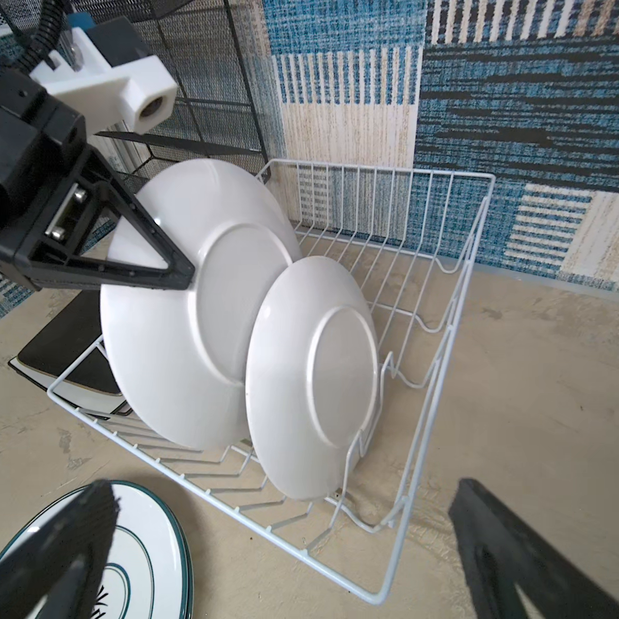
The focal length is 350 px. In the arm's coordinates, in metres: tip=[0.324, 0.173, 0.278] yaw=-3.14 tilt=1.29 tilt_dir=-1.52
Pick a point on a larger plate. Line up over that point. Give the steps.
Larger plate: at (170, 331)
Where the gripper would land: below the image
Gap right in the image ≈ -0.074 m
Gap up in the image ≈ 0.107 m
Image right, in the arm's axes = (cos(yaw), sin(yaw)) = (cos(-3.14), sin(-3.14)) = (-1.000, -0.002)
Image up, in the arm's axes = (-sin(yaw), cos(yaw)) = (0.002, -1.000)
Move = gap right × image right + gap up × image up = -0.074 × (-1.000, -0.002) + 0.107 × (0.002, -1.000) = (0.074, -0.107) m
Target = tip + move = (0.324, 0.173) + (0.074, -0.107) = (0.398, 0.066) m
Distance to move = √(0.074² + (-0.107)²) = 0.130 m
Lined up before moving (within 0.02 m)? 0.130 ≥ 0.02, so no
